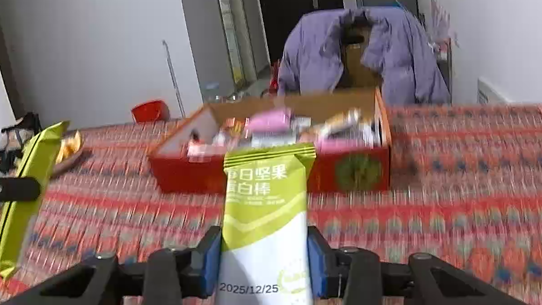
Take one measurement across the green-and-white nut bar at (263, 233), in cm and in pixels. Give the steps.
Physical size ≈ 3.5 cm
Endpoints: (221, 233), (307, 233)
Size in pixels = 307 − 221 = 86 px
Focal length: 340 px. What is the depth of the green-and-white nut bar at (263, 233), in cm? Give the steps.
Depth = focal length × physical size ÷ size in pixels = 340 × 3.5 ÷ 86 = 13.8 cm
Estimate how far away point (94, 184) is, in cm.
56.1
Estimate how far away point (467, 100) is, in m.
1.52
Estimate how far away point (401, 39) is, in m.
1.09
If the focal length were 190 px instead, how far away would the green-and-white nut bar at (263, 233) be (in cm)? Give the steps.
Depth = focal length × physical size ÷ size in pixels = 190 × 3.5 ÷ 86 = 7.7 cm
